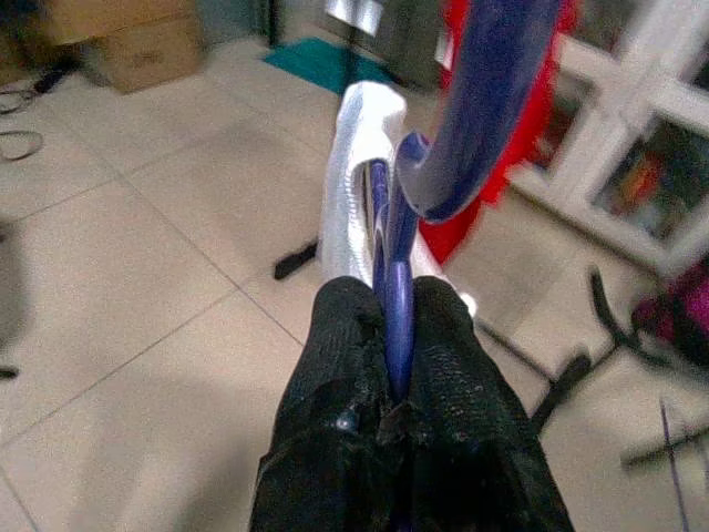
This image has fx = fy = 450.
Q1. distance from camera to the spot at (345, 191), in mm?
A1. Depth: 129 mm.

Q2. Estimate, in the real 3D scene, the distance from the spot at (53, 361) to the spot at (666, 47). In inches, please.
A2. That's roughly 54.0 in.

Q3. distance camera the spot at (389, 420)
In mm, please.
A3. Depth: 62 mm.

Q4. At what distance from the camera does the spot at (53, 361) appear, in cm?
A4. Its depth is about 84.1 cm.

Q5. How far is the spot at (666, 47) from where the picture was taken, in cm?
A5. Roughly 91.7 cm.

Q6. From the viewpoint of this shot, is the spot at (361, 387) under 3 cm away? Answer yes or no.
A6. no

